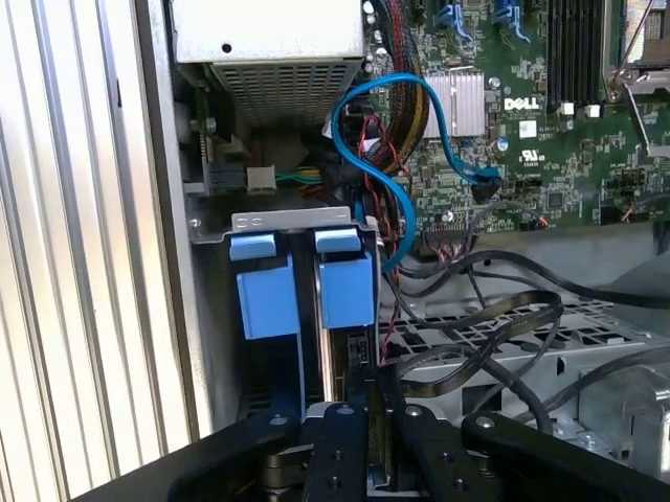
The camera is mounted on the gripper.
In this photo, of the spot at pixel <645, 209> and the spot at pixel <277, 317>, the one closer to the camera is the spot at pixel <277, 317>.
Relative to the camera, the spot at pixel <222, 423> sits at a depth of 18.7 cm.
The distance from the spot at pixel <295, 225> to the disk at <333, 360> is 5.9 cm.
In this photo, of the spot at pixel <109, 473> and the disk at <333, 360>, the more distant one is the spot at pixel <109, 473>.
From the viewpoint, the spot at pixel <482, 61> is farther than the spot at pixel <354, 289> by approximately 12.7 cm.
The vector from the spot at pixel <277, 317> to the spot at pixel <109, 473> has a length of 24.9 cm.
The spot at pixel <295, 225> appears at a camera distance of 15.5 cm.
